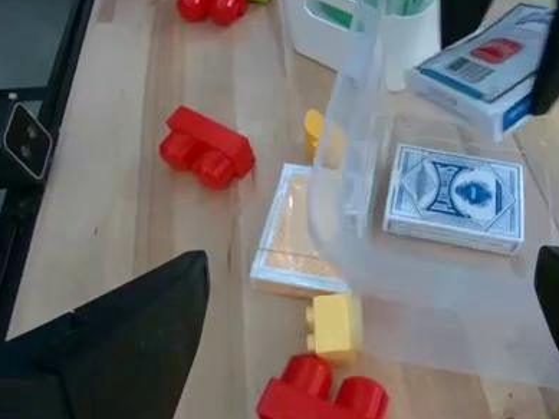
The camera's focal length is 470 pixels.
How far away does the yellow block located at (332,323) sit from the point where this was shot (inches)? 10.2
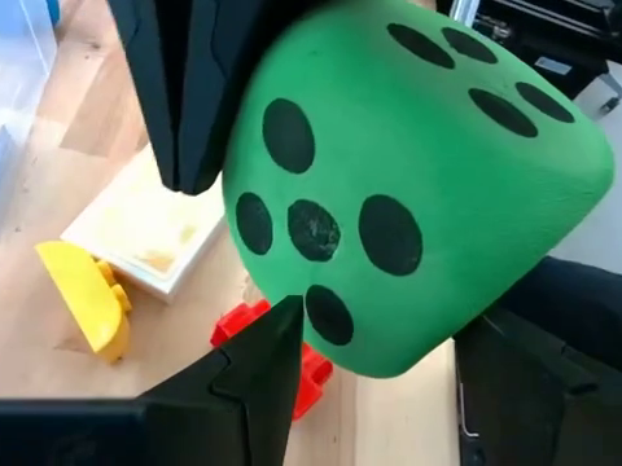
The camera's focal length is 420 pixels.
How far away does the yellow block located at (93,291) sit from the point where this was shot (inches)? 8.4
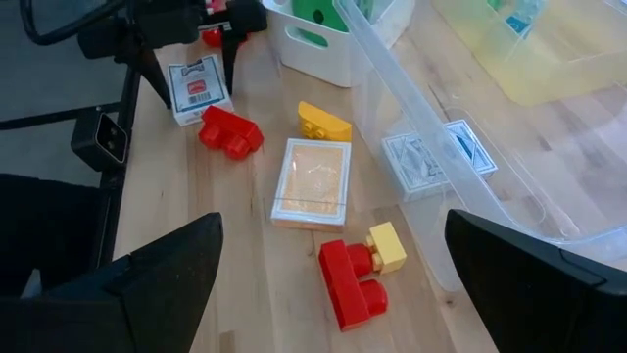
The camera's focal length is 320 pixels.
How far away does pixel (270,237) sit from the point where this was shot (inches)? 11.7
